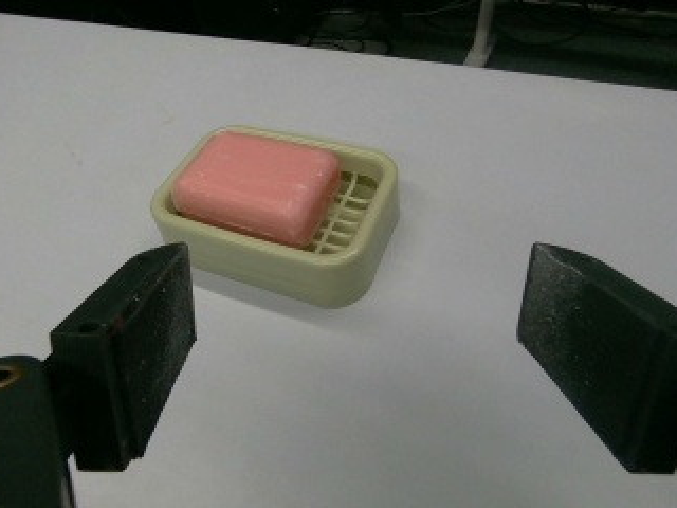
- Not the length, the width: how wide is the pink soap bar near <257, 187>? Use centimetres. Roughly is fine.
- 8 cm.
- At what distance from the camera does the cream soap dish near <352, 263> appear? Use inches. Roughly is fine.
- 8 in.
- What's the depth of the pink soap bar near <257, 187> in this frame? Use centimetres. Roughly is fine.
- 23 cm.
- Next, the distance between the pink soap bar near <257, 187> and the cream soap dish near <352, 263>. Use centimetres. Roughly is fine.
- 6 cm.
